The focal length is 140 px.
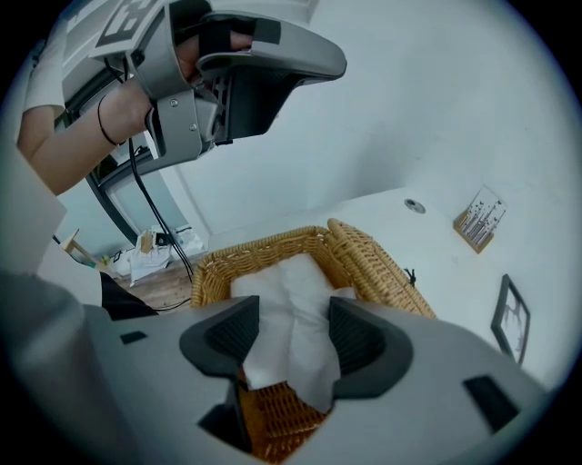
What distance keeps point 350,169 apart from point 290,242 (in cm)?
62.2

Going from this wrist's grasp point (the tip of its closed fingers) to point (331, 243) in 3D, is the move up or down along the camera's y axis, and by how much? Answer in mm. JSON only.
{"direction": "up", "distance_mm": 40}

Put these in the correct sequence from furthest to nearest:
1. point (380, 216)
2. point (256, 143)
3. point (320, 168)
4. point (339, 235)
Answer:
point (320, 168), point (256, 143), point (380, 216), point (339, 235)

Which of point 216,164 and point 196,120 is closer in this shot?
point 196,120

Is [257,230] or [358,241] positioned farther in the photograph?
[257,230]

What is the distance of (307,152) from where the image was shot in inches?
30.48

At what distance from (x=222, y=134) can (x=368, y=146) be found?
56.5 centimetres

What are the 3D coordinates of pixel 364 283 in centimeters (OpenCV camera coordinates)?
(5.4, 4.0, 9.2)

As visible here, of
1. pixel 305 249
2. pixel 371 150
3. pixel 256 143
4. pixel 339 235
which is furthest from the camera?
pixel 256 143

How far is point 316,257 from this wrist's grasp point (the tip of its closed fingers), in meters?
0.056

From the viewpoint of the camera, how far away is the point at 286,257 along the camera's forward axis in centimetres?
14.0

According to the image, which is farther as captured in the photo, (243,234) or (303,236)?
(243,234)

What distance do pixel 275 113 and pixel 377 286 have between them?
165 millimetres

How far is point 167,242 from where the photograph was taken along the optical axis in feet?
3.252

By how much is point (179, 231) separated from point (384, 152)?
5.051 feet

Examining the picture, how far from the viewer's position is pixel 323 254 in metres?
0.136

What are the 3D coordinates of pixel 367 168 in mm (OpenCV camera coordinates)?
(317, -258, 502)

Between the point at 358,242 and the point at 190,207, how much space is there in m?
0.994

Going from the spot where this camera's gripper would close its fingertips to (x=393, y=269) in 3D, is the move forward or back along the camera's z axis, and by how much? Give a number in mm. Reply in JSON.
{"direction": "forward", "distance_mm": 31}

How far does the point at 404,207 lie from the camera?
291mm

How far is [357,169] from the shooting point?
0.554 metres

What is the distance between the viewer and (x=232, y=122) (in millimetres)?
100

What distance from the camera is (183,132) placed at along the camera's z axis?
0.064m

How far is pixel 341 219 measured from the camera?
10.71 inches

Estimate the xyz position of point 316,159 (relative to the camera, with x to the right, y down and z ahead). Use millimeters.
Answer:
(150, -444, 795)

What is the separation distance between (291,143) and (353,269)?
0.810 metres

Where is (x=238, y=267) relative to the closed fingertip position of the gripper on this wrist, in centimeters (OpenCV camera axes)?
(-4.5, -1.7, 1.9)
